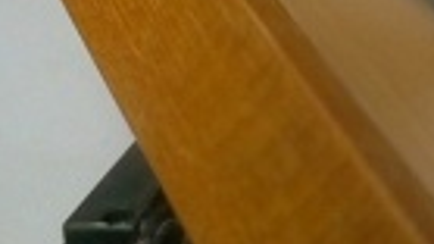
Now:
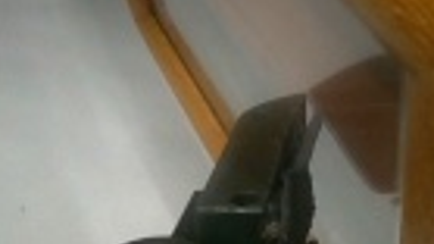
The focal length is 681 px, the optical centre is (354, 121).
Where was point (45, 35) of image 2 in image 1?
out of view
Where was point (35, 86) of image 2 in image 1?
out of view
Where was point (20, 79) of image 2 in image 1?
out of view
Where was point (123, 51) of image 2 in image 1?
out of view
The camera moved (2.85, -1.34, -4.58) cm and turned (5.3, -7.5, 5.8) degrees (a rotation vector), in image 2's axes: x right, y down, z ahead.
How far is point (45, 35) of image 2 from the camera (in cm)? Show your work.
In image 1: out of view, so can't triangulate
Depth by eye ≈ 29.1 cm
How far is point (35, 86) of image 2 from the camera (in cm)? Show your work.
In image 1: out of view, so can't triangulate
Depth by eye ≈ 26.8 cm
